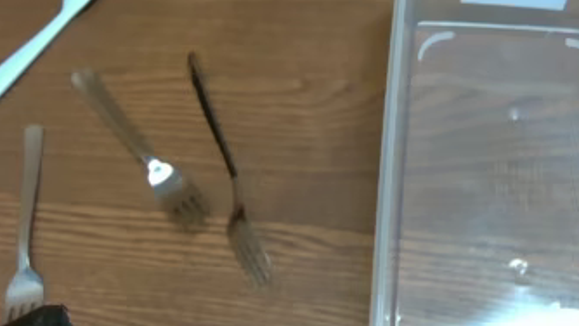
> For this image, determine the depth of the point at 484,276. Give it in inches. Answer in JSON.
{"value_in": 13.8}
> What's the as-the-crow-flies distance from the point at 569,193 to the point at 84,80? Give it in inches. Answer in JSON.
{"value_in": 14.9}
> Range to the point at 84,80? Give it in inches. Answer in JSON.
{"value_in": 18.5}
